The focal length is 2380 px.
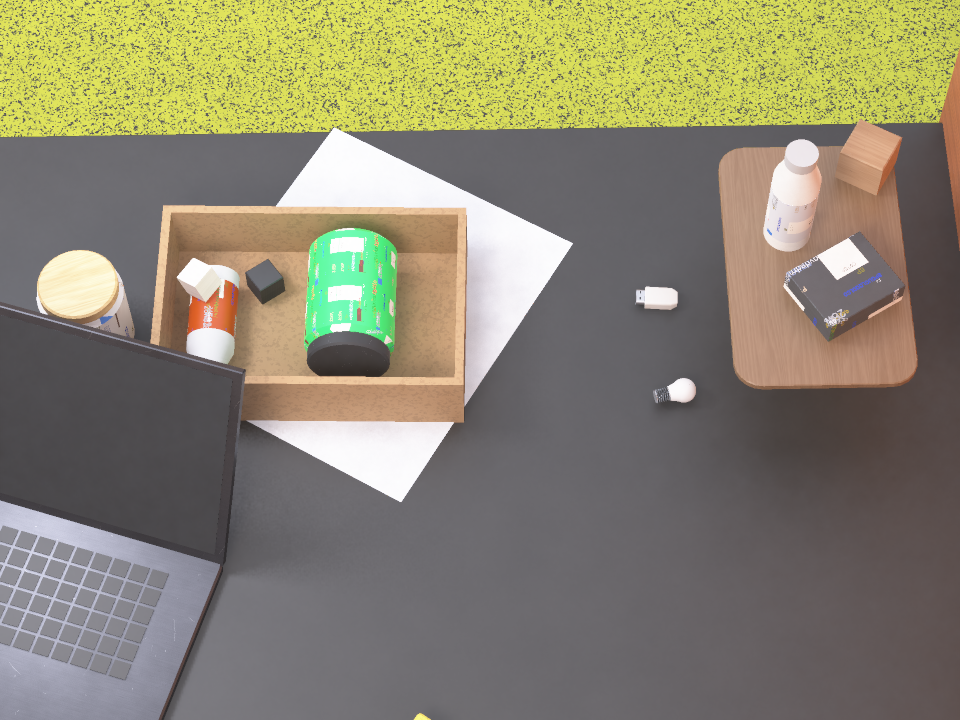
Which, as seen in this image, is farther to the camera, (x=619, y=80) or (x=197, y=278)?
(x=619, y=80)

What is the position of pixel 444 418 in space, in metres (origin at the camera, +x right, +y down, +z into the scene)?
(-0.034, 0.057, 2.310)

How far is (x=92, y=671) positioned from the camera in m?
2.179

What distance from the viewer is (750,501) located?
2273mm

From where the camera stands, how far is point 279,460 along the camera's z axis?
7.539 ft

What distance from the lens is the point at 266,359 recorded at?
2.349 meters

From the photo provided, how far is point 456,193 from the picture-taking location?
8.030 feet

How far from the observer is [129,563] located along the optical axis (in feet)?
7.320

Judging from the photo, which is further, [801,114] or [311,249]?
[801,114]

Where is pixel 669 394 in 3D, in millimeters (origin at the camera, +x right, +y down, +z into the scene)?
(184, 34, 2311)

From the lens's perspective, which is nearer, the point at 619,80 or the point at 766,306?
the point at 766,306

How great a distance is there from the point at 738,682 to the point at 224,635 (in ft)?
1.564

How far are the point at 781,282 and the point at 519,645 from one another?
420 millimetres

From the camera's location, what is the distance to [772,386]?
2188 millimetres

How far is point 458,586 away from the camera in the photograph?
2232mm

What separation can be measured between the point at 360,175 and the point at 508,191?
15.4 centimetres

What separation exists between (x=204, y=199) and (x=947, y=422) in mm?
783
